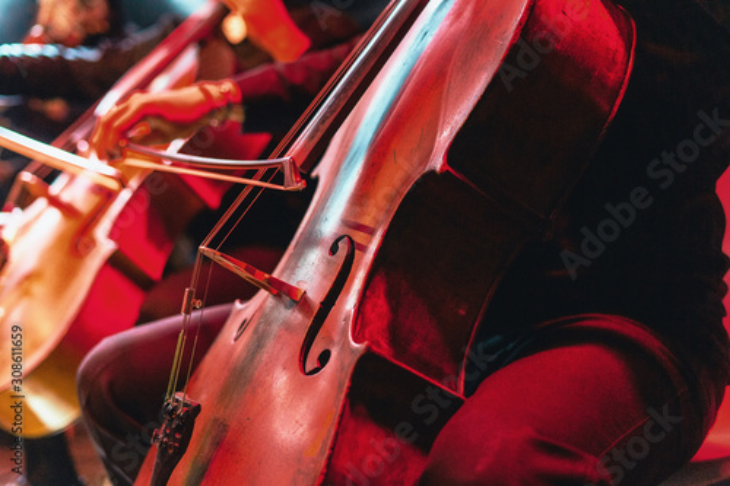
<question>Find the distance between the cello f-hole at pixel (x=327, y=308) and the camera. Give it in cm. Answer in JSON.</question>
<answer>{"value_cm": 56.6}</answer>
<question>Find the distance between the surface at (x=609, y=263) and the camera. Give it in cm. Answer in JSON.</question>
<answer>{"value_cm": 61.2}</answer>
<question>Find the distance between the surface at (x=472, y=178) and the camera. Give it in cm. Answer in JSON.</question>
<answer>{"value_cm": 58.0}</answer>
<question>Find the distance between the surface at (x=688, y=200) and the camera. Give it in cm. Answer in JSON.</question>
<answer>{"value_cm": 60.3}</answer>
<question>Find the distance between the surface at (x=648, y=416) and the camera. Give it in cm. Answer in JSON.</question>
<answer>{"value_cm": 52.0}</answer>
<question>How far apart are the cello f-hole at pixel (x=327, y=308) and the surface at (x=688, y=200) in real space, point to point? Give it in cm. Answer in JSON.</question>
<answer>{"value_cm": 35.9}</answer>
